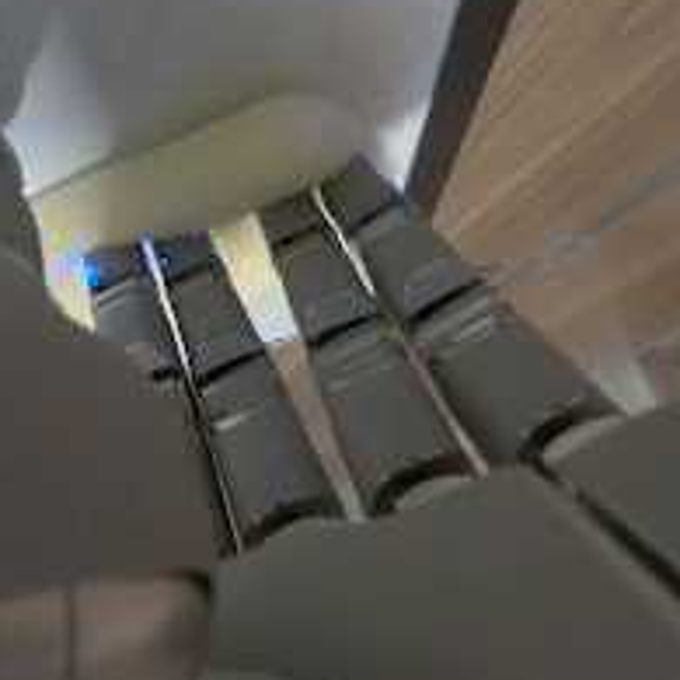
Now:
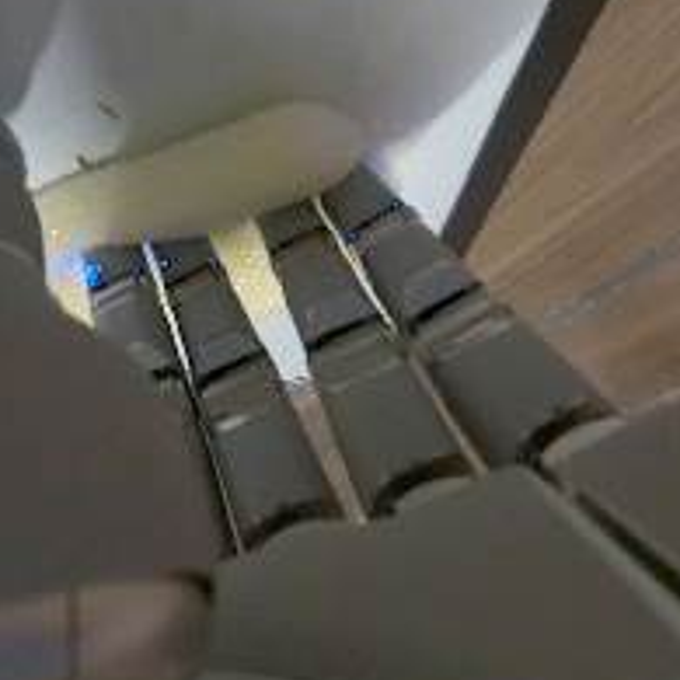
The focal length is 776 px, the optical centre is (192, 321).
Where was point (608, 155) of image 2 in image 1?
[592, 71]
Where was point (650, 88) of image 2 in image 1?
out of view
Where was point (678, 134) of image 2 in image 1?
[671, 40]
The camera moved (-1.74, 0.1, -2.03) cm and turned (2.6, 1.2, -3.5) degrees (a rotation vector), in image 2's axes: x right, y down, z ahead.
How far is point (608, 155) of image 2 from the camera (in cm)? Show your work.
In image 1: (592, 71)
Lens distortion: small, but non-square pixels can throw off triangulation
Estimated depth ≈ 19.5 cm
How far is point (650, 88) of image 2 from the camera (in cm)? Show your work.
In image 1: out of view, so can't triangulate
Estimated depth ≈ 17.3 cm
